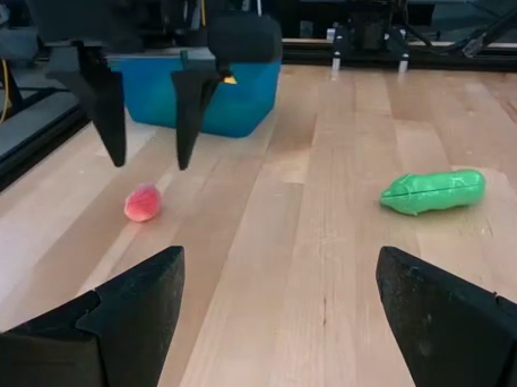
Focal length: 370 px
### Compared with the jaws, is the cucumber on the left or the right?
Right

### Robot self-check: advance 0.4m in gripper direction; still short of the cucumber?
No

